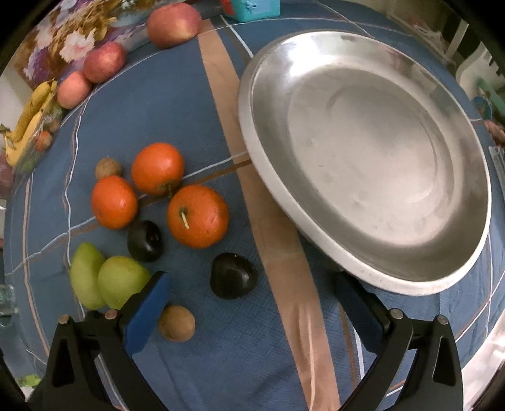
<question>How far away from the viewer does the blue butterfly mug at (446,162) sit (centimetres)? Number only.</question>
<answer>can't see any blue butterfly mug</answer>
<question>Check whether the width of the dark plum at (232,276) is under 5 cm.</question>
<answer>yes</answer>
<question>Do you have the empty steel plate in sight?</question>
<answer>yes</answer>
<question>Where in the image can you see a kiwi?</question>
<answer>(176,323)</answer>
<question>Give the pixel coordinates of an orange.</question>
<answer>(197,216)</answer>
